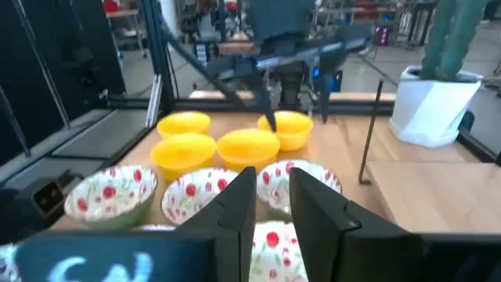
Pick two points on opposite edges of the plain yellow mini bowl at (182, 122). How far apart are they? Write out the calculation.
Actual span ≈ 13.2 cm
Opposite edges: (156, 126), (210, 121)
Apparent span = √((210 − 156)² + (126 − 121)²) = 54 px
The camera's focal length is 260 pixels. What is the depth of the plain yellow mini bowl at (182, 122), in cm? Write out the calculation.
Depth = focal length × actual span ÷ apparent span = 260 × 13.2 ÷ 54 = 63.6 cm
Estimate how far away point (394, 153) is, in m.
0.541
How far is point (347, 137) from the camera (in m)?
0.610
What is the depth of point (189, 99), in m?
0.835
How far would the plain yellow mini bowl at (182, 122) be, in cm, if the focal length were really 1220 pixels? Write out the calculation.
Depth = focal length × actual span ÷ apparent span = 1220 × 13.2 ÷ 54 = 298.2 cm
